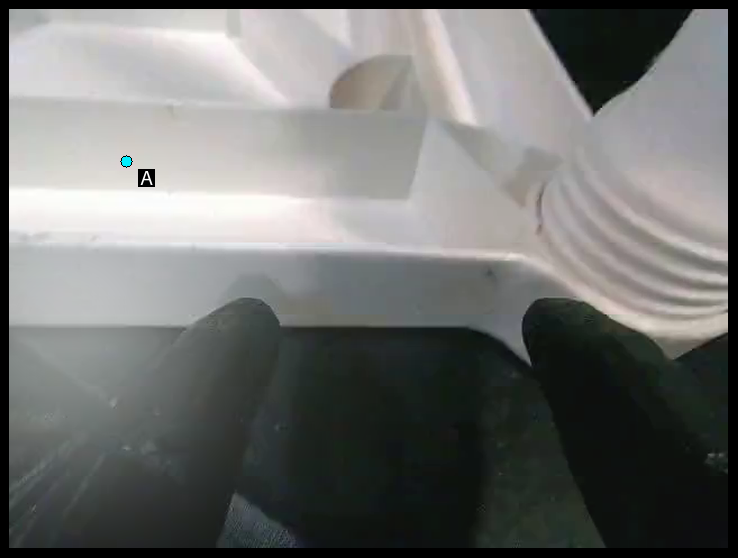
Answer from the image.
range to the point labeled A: 16.9 centimeters
